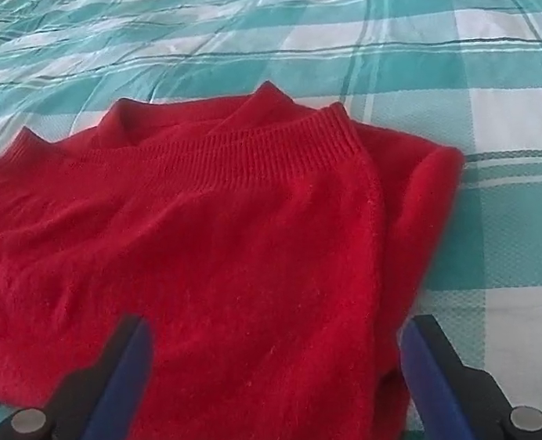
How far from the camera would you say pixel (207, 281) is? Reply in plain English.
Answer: I'd estimate 9.6 in.
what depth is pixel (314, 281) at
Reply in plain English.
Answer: That's 9.0 in.
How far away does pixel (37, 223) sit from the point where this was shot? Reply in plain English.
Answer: I'd say 12.0 in.
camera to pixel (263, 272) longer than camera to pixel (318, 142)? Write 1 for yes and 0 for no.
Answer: 0
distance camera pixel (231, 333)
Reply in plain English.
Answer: The depth is 8.5 in.
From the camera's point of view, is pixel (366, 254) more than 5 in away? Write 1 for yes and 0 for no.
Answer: 1
